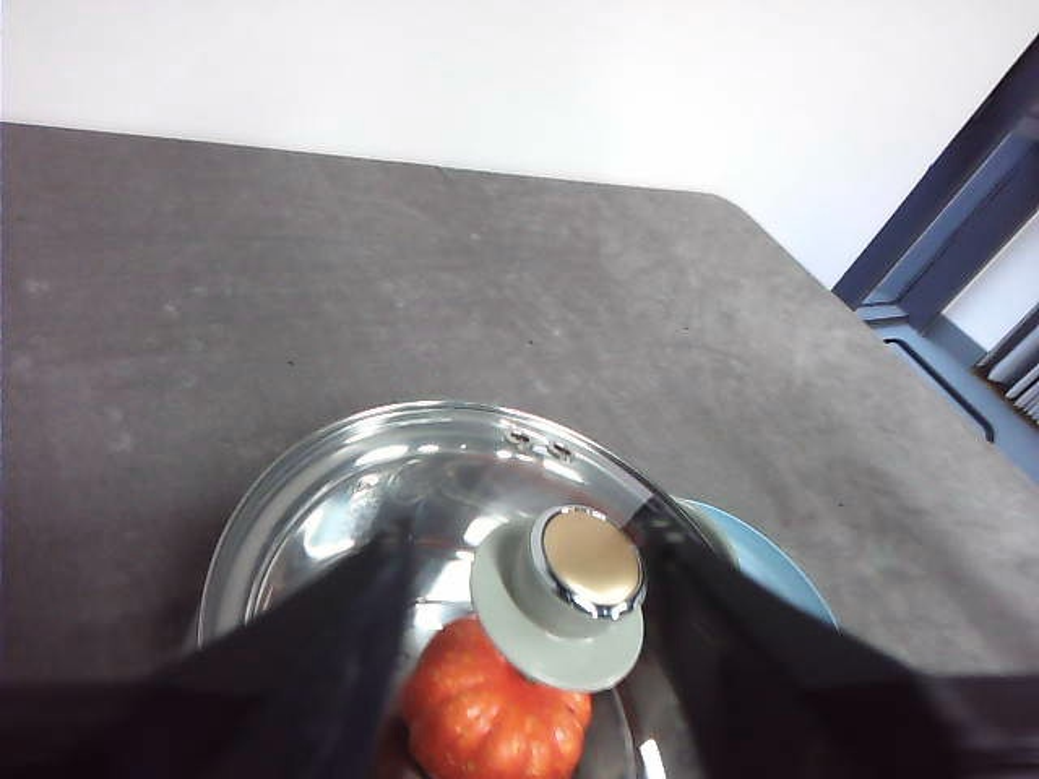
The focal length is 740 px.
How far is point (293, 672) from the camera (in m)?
0.08
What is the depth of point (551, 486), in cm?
37.6
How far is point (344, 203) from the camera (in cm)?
72.0
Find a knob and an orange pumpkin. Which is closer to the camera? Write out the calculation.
Knob: pixel (577, 585), depth ≈ 24.7 cm
Orange pumpkin: pixel (489, 714), depth ≈ 29.6 cm
Comparison: 24.7 < 29.6
Closer to the camera: knob
